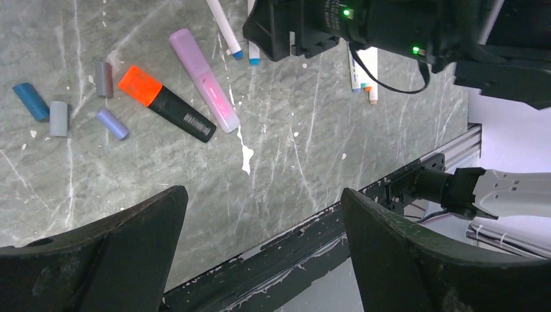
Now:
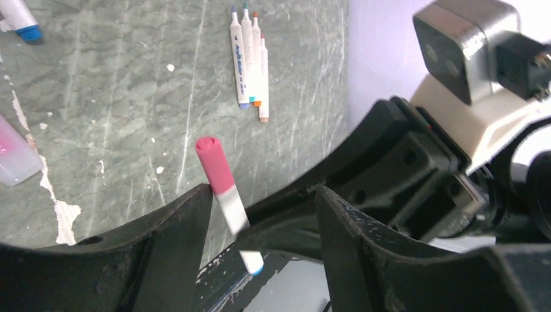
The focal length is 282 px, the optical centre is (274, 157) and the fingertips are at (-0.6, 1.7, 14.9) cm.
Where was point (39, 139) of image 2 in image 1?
[238, 110]
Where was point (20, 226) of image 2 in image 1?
[228, 156]
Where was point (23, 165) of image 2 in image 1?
[233, 122]
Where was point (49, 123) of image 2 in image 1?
[242, 102]
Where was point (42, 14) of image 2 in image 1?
[242, 43]
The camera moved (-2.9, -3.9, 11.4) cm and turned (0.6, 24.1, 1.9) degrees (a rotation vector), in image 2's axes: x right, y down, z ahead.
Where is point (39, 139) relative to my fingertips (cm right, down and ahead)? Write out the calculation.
Same point in image 1: (238, 110)
Lens distortion: small
Corrected for the turn = (238, 110) rotated by (-0.6, -24.1, -1.9) degrees = (100, 109)
Shift in x = 100 − 39 = 61 px
Pixels from centre = 100 − 274 = -174 px
Depth = (focal length × move right − pixels from centre × move ahead) / shift = (282 × (-2.9) − (-174) × 11.4) / 61 = (-817.8 − (-1983.6)) / 61 = 1165.8 / 61 = 19.1 cm
Right of the camera ≈ -16.2 cm
Down from the camera ≈ -1.3 cm
From the fingertips = (right, down, depth) − fingertips = (-16.2, -1.3, 19.1) − (-0.6, 1.7, 14.9) = (-15.6, -3.0, 4.2) cm
Between the fingers? no
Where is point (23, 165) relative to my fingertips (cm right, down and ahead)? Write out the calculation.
Same point in image 1: (233, 122)
Lens distortion: small
Corrected for the turn = (233, 122) rotated by (-0.6, -24.1, -1.9) degrees = (94, 123)
Shift in x = 94 − 23 = 71 px
Pixels from centre = 94 − 274 = -180 px
Depth = (focal length × move right − pixels from centre × move ahead) / shift = (282 × (-2.9) − (-180) × 11.4) / 71 = (-817.8 − (-2052)) / 71 = 1234.2 / 71 = 17.4 cm
Right of the camera ≈ -15.8 cm
Down from the camera ≈ 0.5 cm
From the fingertips = (right, down, depth) − fingertips = (-15.8, 0.5, 17.4) − (-0.6, 1.7, 14.9) = (-15.2, -1.2, 2.5) cm
Between the fingers? no
